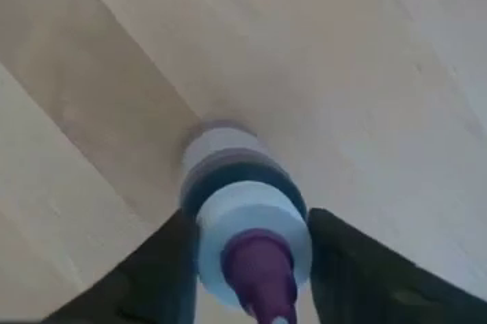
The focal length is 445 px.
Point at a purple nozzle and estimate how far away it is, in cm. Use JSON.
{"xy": [260, 283], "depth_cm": 8.3}
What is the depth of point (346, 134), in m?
0.189
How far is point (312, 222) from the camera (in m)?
0.097
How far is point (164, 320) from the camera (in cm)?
6.7
